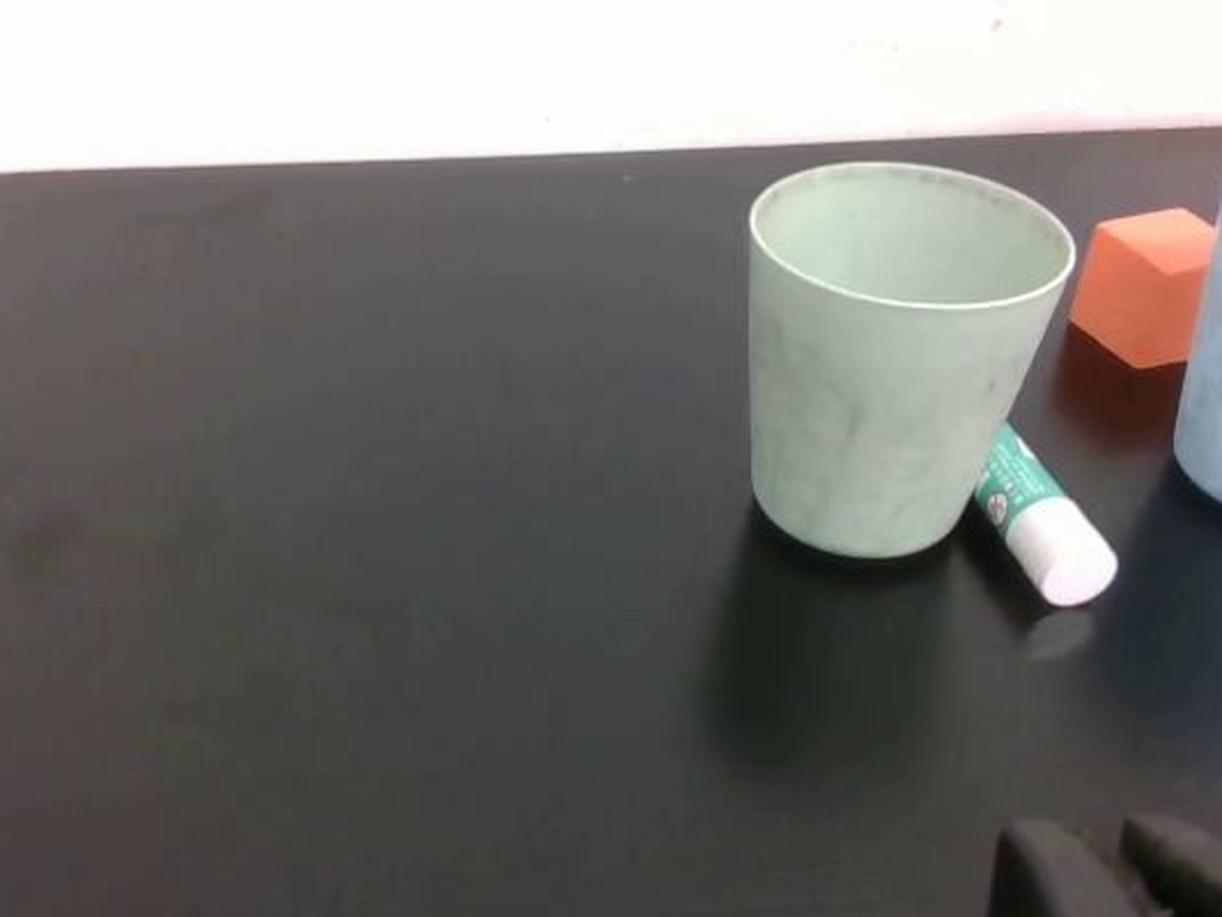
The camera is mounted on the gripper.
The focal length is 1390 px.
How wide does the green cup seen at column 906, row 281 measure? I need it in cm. About 6.8cm.
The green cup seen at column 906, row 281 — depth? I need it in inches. Its depth is about 15.2in.
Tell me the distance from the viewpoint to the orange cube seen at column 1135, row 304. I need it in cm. About 46.8cm.
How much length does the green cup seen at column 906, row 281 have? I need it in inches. It comes to about 4.1in.
